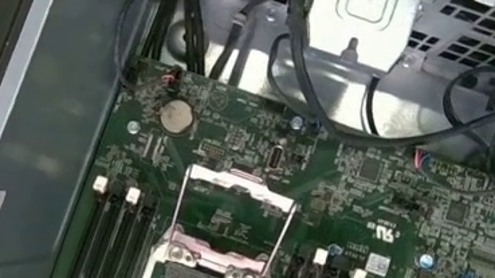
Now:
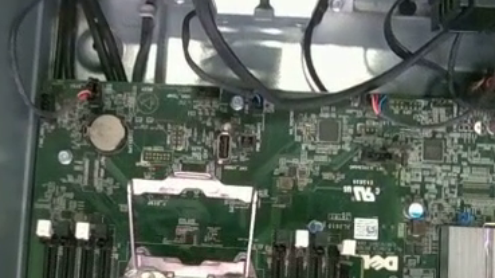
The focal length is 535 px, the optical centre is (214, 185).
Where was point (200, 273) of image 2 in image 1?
[223, 261]
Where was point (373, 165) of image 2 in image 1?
[400, 211]
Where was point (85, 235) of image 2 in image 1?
[134, 200]
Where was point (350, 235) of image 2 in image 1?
[362, 266]
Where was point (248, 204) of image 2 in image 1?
[284, 214]
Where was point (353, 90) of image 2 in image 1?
[401, 141]
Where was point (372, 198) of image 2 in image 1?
[391, 239]
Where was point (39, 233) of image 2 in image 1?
[95, 186]
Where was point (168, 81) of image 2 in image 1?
[240, 86]
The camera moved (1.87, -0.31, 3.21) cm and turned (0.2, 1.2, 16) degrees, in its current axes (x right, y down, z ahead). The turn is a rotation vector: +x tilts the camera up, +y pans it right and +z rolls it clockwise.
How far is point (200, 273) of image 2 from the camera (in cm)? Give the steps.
In image 1: (223, 261)
Lens distortion: small
With the camera's turn undone = (223, 261) rotated by (-0.2, -1.2, -16) degrees = (233, 259)
Parallax in x = 233 - 200 = 33 px
Pixels from centre = 233 - 214 = 19 px
Depth = (focal length × move right - pixels from centre × move ahead) / parallax = (535 × 1.87 - 19 × 3.21) / 33 = (1000.45 - 60.99) / 33 = 939.46 / 33 = 28.5 cm
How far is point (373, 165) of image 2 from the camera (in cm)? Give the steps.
In image 1: (400, 211)
Lens distortion: small
With the camera's turn undone = (400, 211) rotated by (-0.2, -1.2, -16) degrees = (388, 162)
Parallax in x = 388 - 373 = 15 px
Pixels from centre = 388 - 214 = 174 px
Depth = (focal length × move right - pixels from centre × move ahead) / parallax = (535 × 1.87 - 174 × 3.21) / 15 = (1000.45 - 558.54) / 15 = 441.91 / 15 = 29.5 cm
